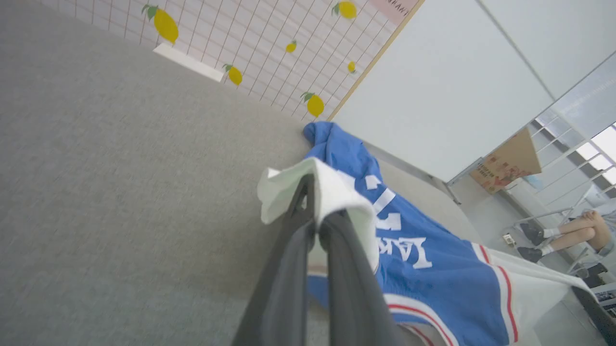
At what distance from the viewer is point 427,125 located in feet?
4.300

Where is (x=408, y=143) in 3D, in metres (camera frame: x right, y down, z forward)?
(0.608, -0.119, 1.402)

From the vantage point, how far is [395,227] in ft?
1.108

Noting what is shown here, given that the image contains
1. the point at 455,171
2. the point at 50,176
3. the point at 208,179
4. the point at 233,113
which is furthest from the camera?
the point at 455,171

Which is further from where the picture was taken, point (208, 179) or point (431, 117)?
point (431, 117)

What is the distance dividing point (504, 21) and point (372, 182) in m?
1.153

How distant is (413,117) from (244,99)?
111.1 centimetres

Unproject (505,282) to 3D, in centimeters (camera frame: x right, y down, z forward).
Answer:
(23.6, 14.3, 26.6)

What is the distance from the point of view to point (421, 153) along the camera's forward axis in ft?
4.798

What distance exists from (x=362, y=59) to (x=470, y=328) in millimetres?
850

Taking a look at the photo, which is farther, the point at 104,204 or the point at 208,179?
the point at 208,179

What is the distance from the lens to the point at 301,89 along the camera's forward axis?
0.936 meters

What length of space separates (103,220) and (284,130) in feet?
0.907

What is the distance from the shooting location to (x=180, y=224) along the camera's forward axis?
0.668ft

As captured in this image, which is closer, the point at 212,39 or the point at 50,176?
the point at 50,176

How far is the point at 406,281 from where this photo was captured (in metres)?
0.271

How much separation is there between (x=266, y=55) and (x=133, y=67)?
1.988 ft

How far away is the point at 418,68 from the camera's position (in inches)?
42.56

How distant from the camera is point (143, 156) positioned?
22.5cm

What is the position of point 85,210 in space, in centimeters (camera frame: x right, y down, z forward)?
(-17.0, 3.6, 17.2)

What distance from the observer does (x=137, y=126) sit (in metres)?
0.243

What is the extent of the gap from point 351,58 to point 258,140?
2.236ft

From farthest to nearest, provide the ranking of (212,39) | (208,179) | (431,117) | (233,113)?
(431,117)
(212,39)
(233,113)
(208,179)
